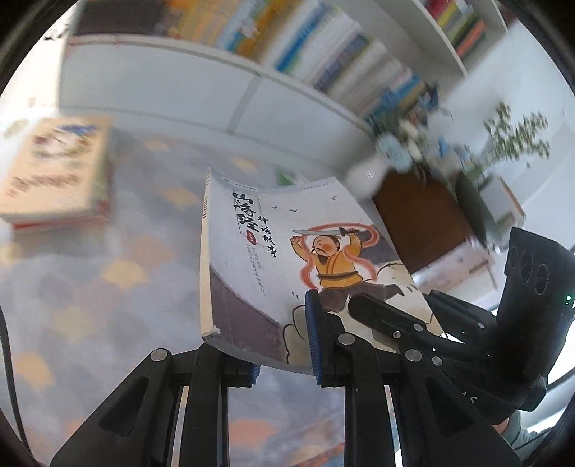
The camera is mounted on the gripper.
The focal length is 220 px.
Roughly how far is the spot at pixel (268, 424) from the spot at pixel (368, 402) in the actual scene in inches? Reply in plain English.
Straight-line distance, the spot at pixel (268, 424) to the spot at pixel (368, 402): 9.2 inches.

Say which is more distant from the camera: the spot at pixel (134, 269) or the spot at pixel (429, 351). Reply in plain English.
Of the spot at pixel (134, 269) and the spot at pixel (429, 351), the more remote from the camera is the spot at pixel (134, 269).

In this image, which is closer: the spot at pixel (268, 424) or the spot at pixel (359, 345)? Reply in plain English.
When the spot at pixel (268, 424) and the spot at pixel (359, 345) are compared by distance to the camera, the closer is the spot at pixel (359, 345).

